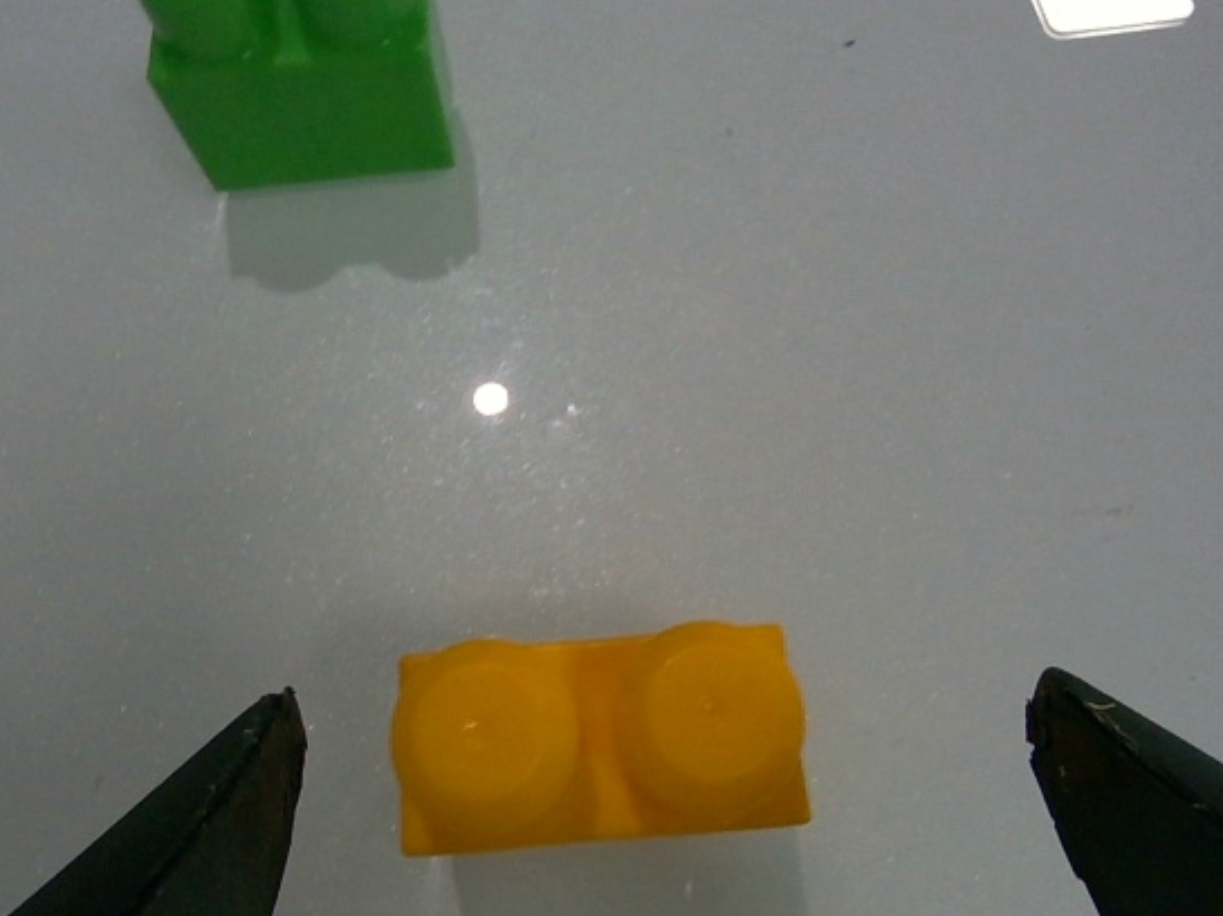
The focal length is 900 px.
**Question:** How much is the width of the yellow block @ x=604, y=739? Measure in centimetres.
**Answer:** 3.0 cm

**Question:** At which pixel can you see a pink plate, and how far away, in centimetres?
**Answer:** no pink plate in this image

